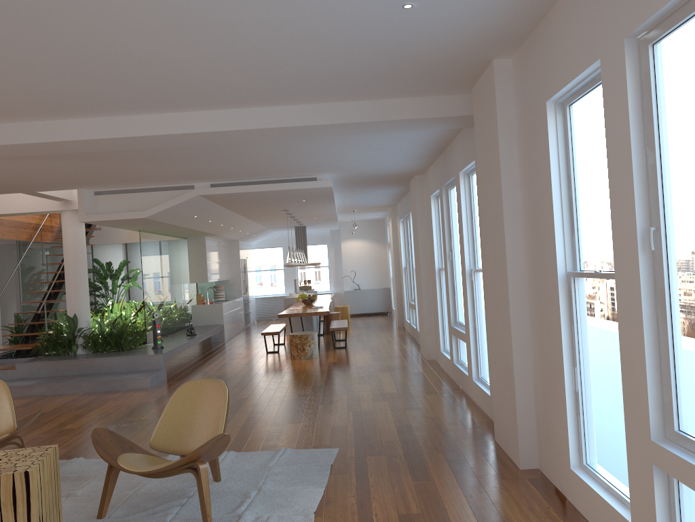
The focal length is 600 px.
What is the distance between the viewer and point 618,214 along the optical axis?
2670 mm

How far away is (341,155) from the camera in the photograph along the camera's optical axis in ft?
22.5

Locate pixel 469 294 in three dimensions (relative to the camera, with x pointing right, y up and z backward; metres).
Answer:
(1.25, -0.34, -6.15)

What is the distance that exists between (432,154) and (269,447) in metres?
3.92

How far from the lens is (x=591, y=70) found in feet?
9.61

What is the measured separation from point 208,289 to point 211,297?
817mm

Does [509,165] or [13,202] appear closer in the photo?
[509,165]

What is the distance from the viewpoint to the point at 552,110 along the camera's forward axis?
11.5 ft

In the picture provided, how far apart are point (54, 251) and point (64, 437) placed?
7325 millimetres

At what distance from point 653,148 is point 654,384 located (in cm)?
97

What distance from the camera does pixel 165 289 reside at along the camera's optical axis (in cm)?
1120

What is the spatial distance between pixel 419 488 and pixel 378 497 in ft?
0.97

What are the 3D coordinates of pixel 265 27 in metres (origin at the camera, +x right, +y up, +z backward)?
(-0.45, 1.29, -3.32)

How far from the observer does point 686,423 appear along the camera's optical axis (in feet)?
7.79

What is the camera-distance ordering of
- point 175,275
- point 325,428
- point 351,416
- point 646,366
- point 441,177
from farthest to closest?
point 175,275, point 441,177, point 351,416, point 325,428, point 646,366

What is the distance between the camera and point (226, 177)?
789 centimetres

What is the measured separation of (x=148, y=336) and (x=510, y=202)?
7.60 m

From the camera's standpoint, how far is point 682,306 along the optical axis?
7.70 ft

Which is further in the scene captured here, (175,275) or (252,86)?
(175,275)

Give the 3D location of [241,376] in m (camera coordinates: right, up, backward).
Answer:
(-1.48, -1.62, -8.46)

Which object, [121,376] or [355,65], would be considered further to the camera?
[121,376]

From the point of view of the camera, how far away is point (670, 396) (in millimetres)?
2446

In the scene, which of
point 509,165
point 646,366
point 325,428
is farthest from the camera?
point 325,428
